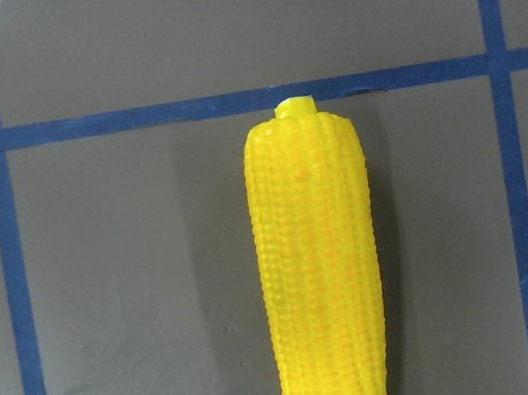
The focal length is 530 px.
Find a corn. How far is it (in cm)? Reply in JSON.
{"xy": [308, 194], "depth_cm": 19.7}
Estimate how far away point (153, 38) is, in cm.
23.6
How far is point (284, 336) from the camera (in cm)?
20.9
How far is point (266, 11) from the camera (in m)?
0.238
